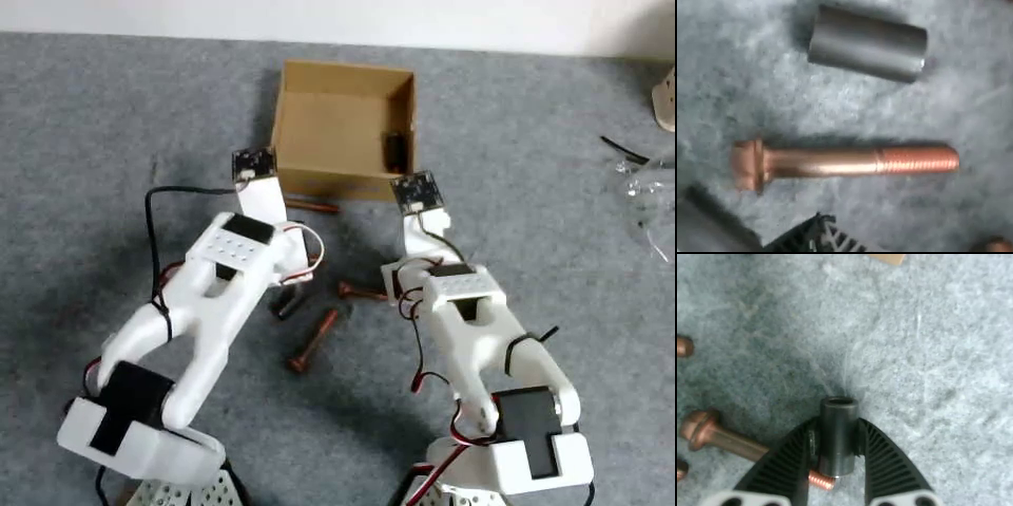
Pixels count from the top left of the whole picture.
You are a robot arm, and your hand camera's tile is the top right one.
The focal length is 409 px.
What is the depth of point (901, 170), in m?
0.133
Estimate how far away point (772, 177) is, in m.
0.130
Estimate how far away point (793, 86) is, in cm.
12.9
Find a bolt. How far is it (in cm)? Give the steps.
Location: (843, 162)
Endpoints: (733, 168), (948, 145)
Span in pixels = sqrt((948 - 733)^2 + (168 - 145)^2) = 216 px
Physical span ≈ 7.0 cm
Depth = focal length * physical span / span in pixels = 409 * 7.0 / 216 = 13.3 cm
